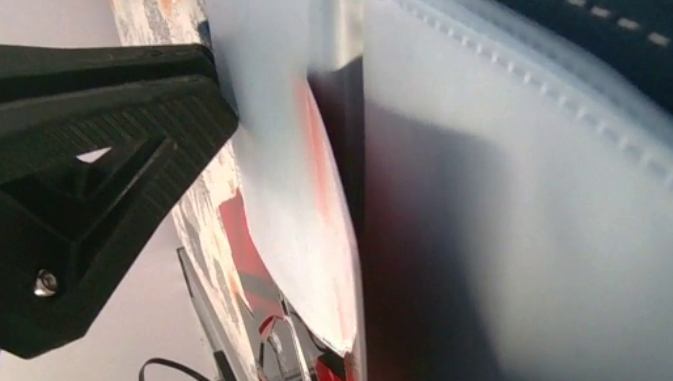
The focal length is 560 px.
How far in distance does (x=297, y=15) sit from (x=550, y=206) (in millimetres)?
53

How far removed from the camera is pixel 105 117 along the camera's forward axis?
0.406 ft

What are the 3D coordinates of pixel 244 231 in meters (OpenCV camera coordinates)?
(-0.042, 0.019, 0.260)

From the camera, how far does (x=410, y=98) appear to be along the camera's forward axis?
2.78 inches

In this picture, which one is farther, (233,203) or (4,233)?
(233,203)

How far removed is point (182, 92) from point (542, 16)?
8.9 centimetres

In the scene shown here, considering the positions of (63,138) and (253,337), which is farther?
(253,337)

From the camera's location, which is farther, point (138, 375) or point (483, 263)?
point (138, 375)

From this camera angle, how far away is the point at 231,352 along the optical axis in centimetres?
52.8

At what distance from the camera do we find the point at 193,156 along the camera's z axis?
137 millimetres

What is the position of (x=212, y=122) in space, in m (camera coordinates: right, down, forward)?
(-0.029, -0.016, 0.133)

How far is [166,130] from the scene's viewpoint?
13.0 cm

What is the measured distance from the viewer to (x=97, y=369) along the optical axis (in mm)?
757

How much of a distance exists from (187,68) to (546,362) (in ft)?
0.360

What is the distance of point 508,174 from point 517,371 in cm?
2.5

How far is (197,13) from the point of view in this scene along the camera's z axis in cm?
21.9

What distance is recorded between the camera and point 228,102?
0.454 ft

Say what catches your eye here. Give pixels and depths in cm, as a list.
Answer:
- card (307, 217): 11.7 cm
- sleeves (562, 271): 5.3 cm
